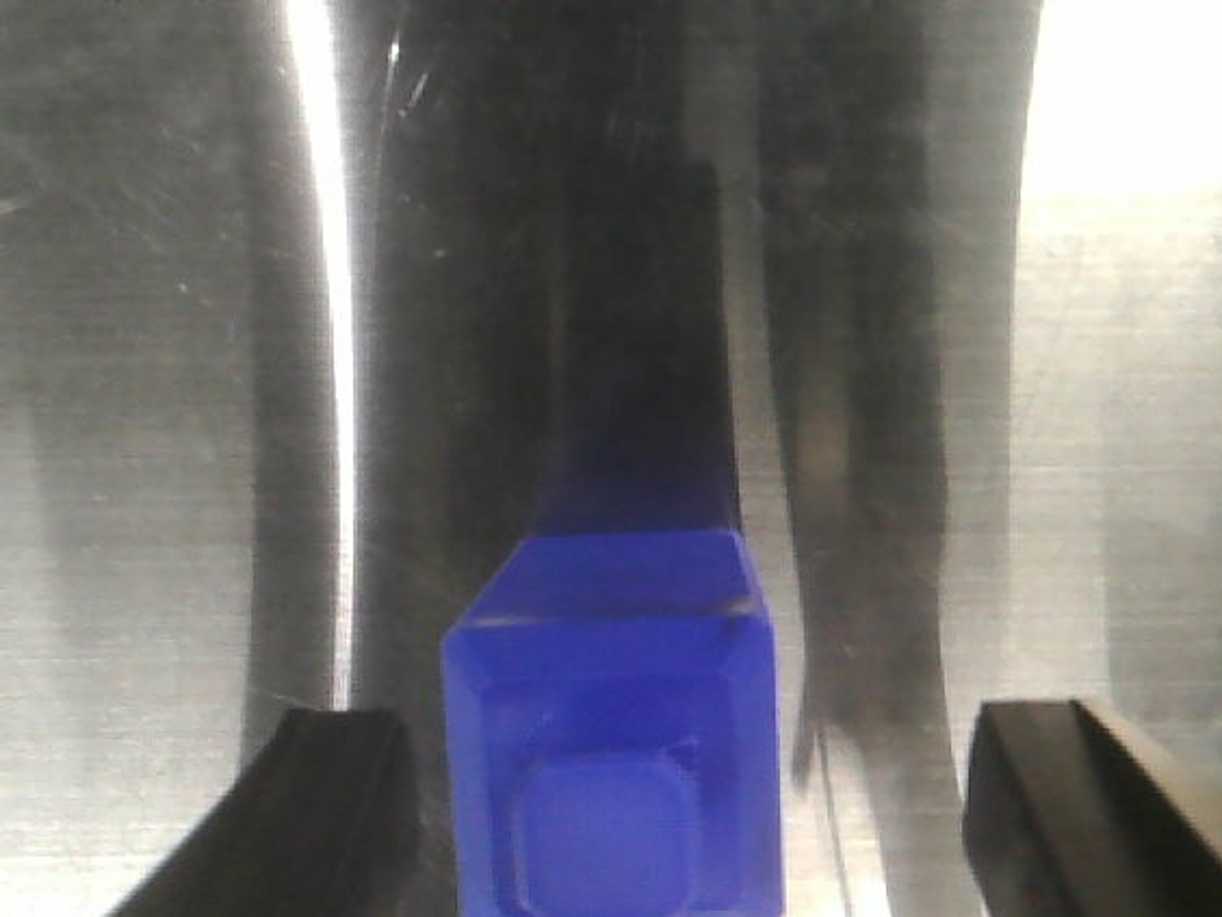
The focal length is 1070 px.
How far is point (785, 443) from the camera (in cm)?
21.4
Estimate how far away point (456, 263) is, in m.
0.21
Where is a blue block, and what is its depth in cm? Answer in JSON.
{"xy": [609, 670], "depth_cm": 14.3}
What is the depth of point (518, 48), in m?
0.21
